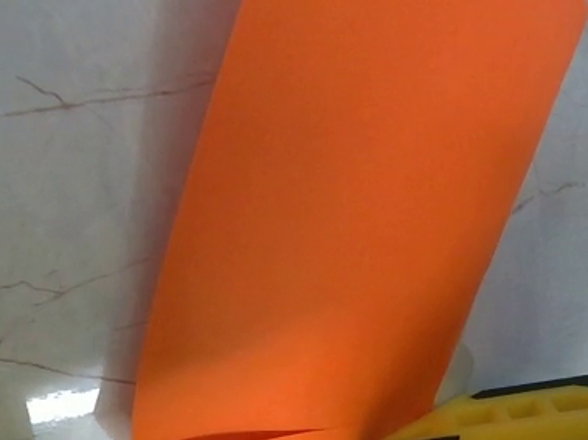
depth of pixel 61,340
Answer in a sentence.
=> The range from the camera to pixel 61,340 is 9.4 cm.
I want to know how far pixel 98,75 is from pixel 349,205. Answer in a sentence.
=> Between pixel 98,75 and pixel 349,205, the distance is 5.9 cm.
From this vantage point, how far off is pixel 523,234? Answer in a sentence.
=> In camera coordinates, pixel 523,234 has a depth of 17.7 cm.
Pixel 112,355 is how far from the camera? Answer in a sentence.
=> The depth of pixel 112,355 is 10.1 cm.
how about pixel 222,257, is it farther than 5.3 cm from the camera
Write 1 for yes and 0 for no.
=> 1
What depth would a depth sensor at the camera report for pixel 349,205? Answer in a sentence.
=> The depth at pixel 349,205 is 12.9 cm.
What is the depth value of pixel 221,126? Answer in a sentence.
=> Seen from the camera, pixel 221,126 lies at a depth of 10.6 cm.
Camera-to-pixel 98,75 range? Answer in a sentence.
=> Relative to the camera, pixel 98,75 sits at a depth of 9.1 cm.
